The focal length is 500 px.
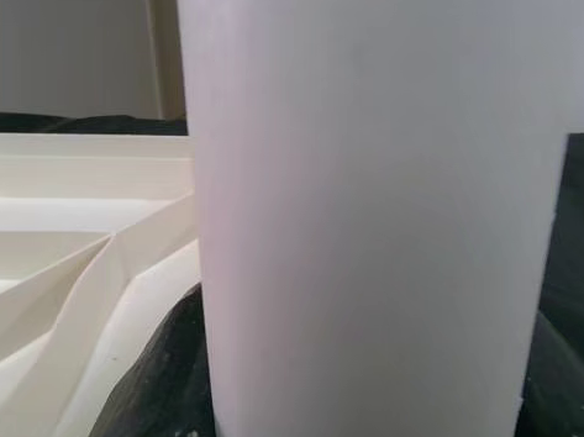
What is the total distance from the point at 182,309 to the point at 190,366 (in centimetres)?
1.3

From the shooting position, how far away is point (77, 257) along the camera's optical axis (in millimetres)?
258

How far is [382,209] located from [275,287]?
1.4 cm

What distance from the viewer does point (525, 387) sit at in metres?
0.06

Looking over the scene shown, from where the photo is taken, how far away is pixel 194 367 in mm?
62

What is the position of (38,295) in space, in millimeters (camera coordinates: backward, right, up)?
(-240, -123, -38)

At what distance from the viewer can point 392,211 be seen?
0.05 m

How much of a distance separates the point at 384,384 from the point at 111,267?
23.6cm

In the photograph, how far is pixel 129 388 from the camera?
0.06 m

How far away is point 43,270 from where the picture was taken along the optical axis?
24.3 cm

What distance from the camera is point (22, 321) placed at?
22.9 cm

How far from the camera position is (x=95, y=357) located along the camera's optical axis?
0.694ft

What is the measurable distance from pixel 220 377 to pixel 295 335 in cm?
1.2

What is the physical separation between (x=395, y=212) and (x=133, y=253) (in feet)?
0.82

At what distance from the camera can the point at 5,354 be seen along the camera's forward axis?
0.22 m

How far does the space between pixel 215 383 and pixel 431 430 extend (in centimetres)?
2.5

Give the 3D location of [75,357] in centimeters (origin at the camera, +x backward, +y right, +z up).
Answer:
(-21.2, -9.3, -6.0)

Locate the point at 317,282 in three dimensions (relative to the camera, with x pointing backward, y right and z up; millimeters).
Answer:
(-52, 3, -7)
